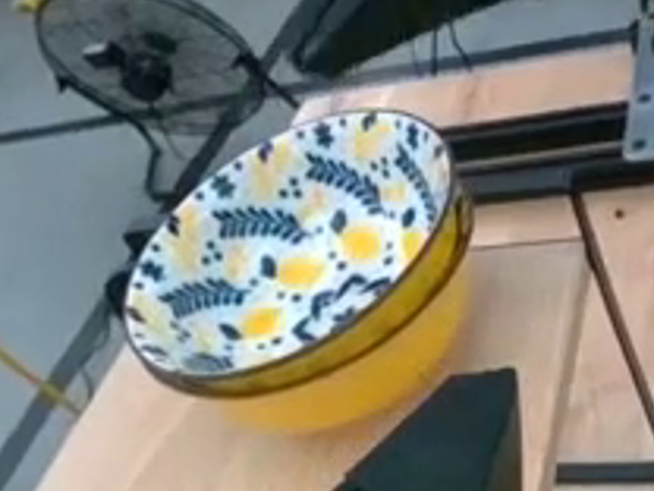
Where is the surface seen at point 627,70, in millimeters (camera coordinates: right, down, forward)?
(220, -127, 717)

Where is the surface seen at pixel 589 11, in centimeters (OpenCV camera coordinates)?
(67.9, -60.4, 254.1)

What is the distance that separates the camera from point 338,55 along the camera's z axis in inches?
11.99

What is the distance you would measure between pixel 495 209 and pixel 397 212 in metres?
0.31

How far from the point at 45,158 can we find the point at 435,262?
9.243 ft

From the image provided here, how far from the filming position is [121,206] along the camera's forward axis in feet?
8.65

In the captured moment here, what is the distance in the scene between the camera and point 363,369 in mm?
305

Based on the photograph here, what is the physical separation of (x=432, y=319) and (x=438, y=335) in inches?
0.46

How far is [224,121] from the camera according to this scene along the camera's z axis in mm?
2483

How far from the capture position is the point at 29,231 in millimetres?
2711

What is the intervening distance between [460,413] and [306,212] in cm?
30.0

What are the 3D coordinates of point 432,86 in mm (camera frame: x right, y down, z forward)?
(87, -128, 815)

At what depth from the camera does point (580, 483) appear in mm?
476

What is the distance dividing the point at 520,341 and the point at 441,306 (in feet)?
0.18

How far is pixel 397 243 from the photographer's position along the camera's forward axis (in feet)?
1.18

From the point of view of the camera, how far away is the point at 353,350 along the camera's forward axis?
298 mm

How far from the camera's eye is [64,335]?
2271 millimetres
